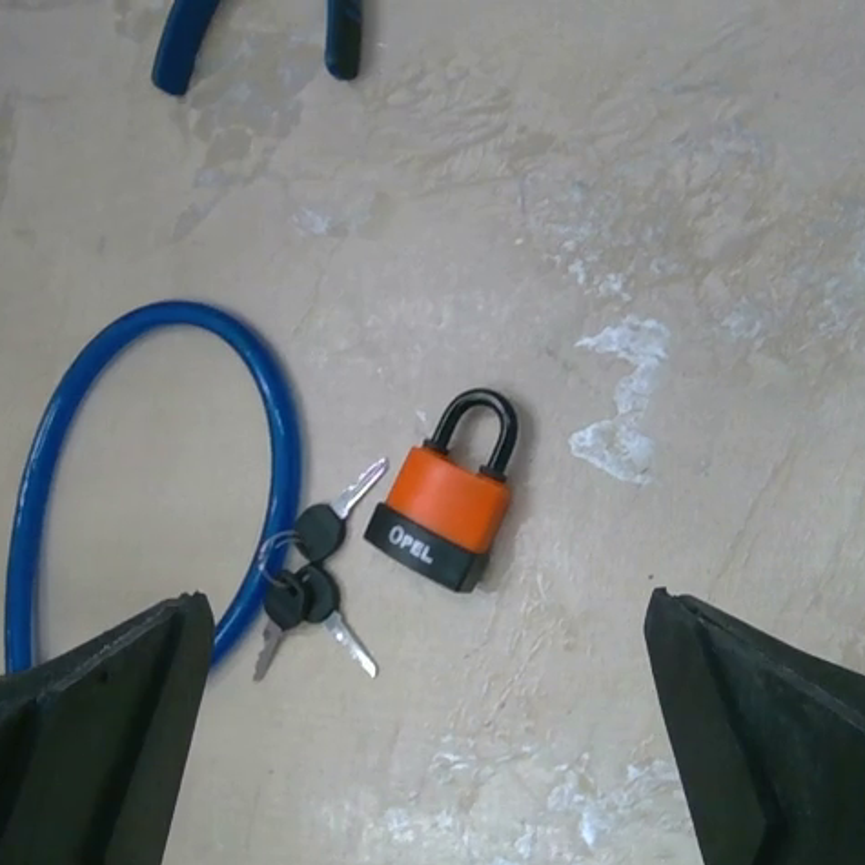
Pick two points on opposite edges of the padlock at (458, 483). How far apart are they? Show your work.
Physical size ≈ 4.2 cm
Edges: (406, 457), (507, 508)
Size in the image = sqrt((507 - 406)^2 + (508 - 457)^2) = 113 px
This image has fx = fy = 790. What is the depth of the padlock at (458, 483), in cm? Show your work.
Distance = focal length * physical size / size in the image = 790 * 4.2 / 113 = 29.4 cm
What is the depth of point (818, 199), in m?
0.260
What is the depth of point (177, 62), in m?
0.395
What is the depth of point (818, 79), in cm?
26.4
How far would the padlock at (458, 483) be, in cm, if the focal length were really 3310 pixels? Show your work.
Distance = focal length * physical size / size in the image = 3310 * 4.2 / 113 = 123.0 cm
